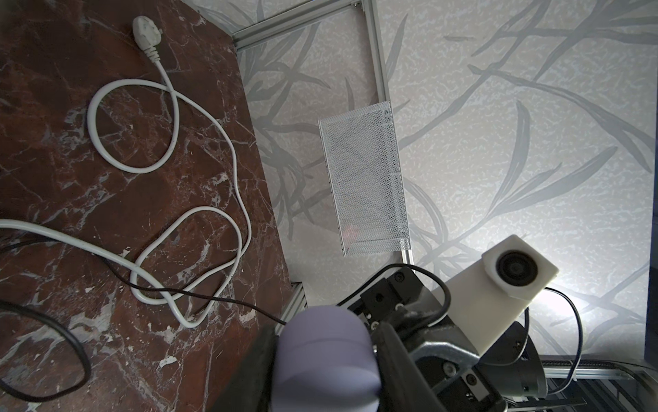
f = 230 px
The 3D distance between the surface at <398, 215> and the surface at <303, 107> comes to 16.0 inches.
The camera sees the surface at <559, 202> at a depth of 23.4 inches.
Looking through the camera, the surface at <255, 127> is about 28.7 inches away.
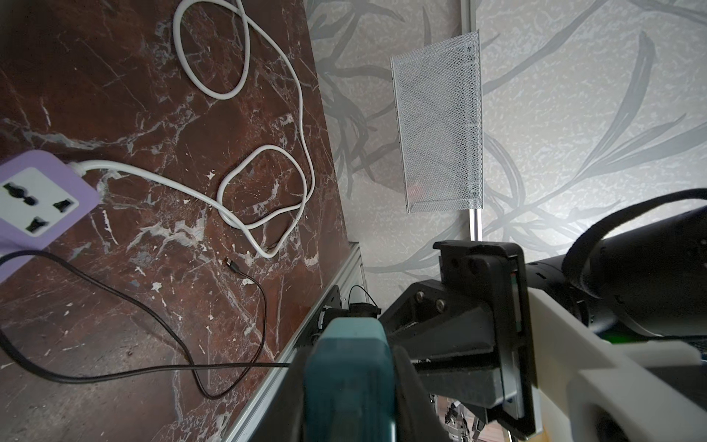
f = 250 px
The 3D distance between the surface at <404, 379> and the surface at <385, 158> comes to 27.5 inches.
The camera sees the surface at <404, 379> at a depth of 3.0 inches.
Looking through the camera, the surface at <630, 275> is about 5.3 inches away.
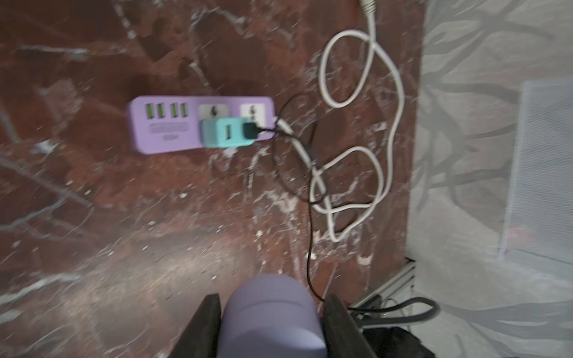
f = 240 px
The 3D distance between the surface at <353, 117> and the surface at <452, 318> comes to 25.5 inches.
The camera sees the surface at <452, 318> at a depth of 28.1 inches.
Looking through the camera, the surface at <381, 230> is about 23.5 inches away.
